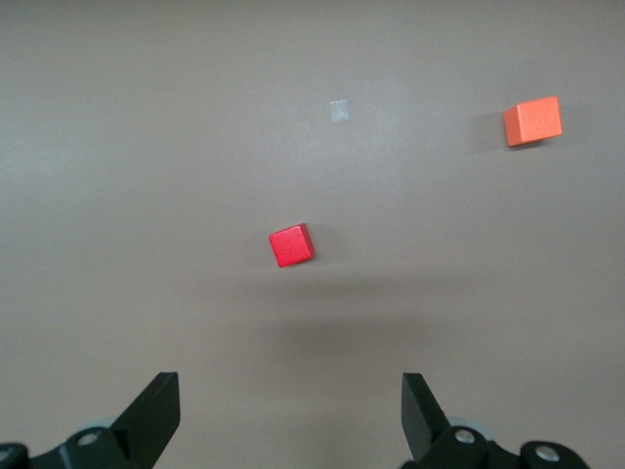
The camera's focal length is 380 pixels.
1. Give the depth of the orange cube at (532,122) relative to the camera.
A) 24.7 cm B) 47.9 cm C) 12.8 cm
B
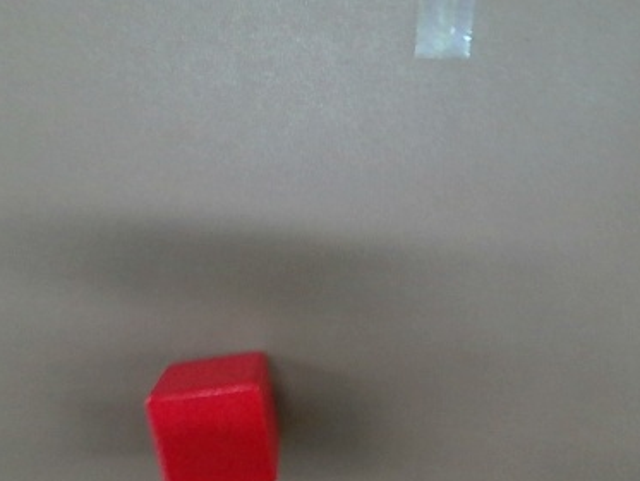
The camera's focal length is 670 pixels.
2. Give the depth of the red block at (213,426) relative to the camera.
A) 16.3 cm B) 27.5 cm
B
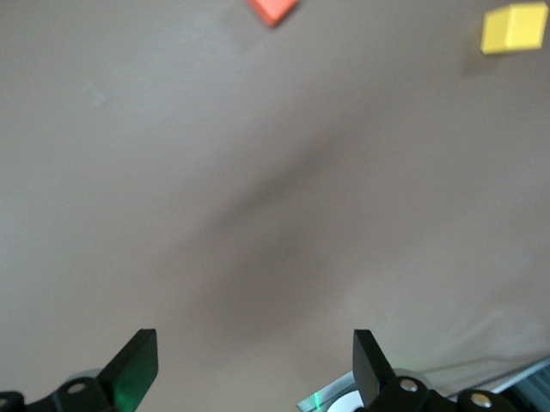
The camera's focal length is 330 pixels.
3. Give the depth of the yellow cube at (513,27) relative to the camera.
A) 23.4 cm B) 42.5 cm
B
